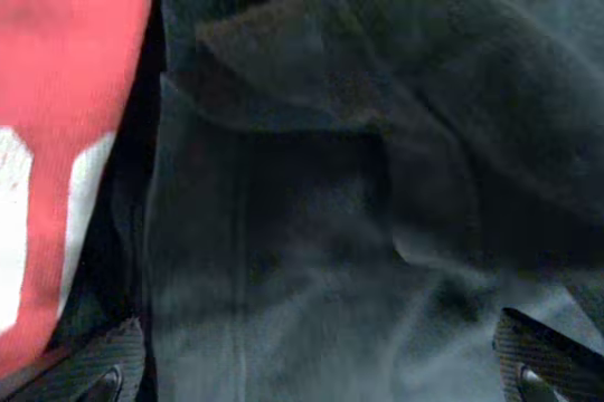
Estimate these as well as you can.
fingertip centering move for the dark cloth seen at (332, 223) (m; count right and down as positive):
(+0.004, -0.026)
the dark cloth seen at (332, 223) approach depth from the gripper tips (m):
0.010
